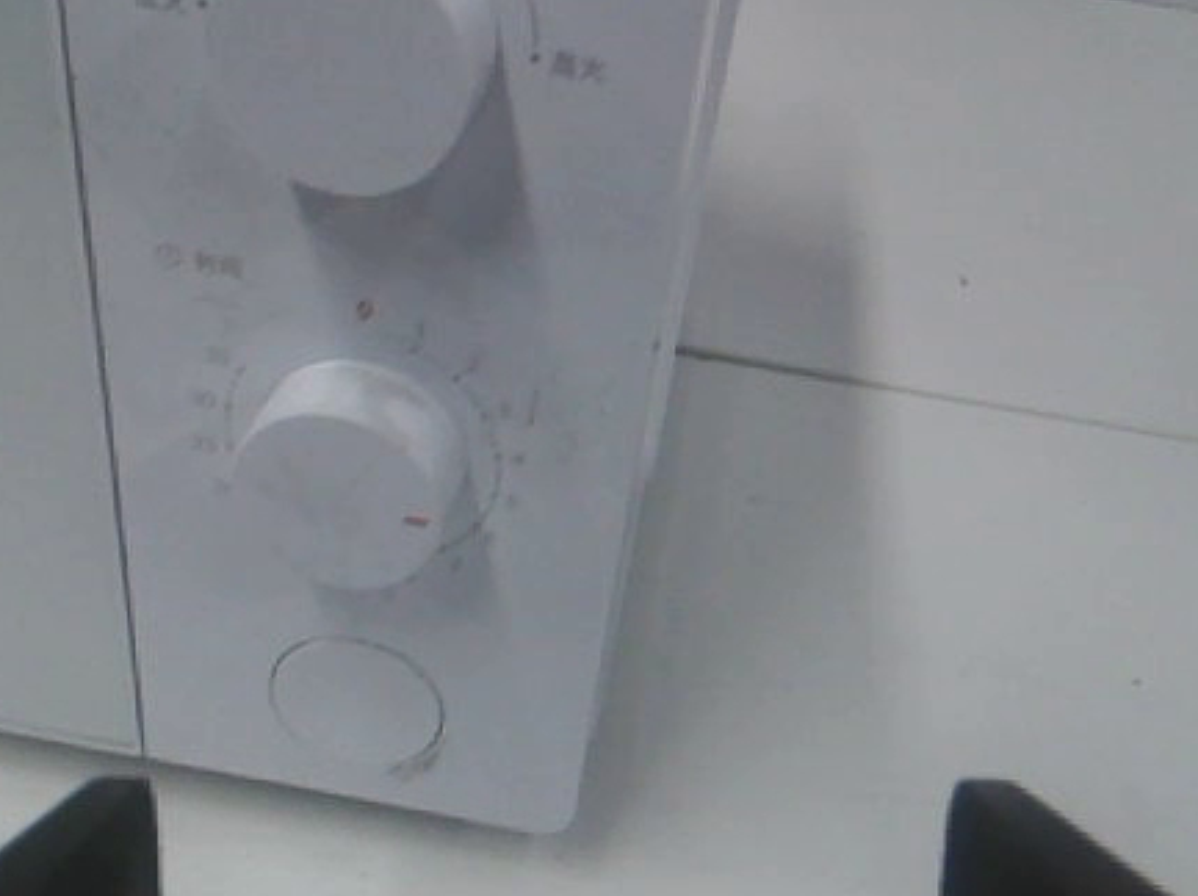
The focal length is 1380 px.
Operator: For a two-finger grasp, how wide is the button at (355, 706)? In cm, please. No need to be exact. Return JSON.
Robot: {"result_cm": 3}
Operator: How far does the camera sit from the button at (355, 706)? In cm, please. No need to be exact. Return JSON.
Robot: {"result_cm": 27}
